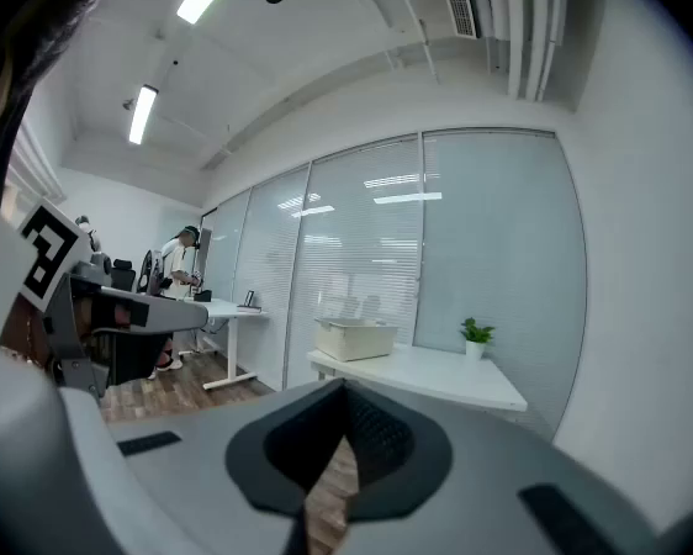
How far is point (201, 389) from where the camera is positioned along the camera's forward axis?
1272 millimetres

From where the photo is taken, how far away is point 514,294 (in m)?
0.844

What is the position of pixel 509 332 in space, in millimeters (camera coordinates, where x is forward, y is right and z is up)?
(828, 938, -302)

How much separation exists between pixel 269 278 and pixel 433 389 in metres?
1.738

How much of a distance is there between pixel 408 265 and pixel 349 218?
0.607 m

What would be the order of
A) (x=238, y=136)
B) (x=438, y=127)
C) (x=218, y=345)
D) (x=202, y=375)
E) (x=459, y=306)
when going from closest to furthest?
1. (x=459, y=306)
2. (x=438, y=127)
3. (x=202, y=375)
4. (x=218, y=345)
5. (x=238, y=136)

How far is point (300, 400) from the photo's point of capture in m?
0.077

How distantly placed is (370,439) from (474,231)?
4.157 feet

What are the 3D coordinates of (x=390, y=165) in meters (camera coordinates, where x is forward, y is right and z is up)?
(1.338, 0.337, 0.883)

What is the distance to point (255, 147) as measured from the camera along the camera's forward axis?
2.469 m

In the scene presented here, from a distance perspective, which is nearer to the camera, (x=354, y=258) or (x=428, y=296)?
(x=428, y=296)

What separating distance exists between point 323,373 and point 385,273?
2.539 ft

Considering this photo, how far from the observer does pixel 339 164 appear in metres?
1.586

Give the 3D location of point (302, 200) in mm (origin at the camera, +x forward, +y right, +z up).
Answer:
(1736, -425, 751)

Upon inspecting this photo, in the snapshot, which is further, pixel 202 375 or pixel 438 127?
pixel 202 375

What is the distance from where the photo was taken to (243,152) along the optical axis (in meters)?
2.674

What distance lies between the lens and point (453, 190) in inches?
42.83

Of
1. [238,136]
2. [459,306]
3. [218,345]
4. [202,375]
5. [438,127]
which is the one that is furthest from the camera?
[238,136]

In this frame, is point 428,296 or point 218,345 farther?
point 218,345

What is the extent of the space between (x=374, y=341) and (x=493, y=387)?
1.635 ft

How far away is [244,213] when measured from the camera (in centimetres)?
225.5

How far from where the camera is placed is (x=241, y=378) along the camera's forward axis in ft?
5.272

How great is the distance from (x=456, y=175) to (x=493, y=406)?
132.6 centimetres
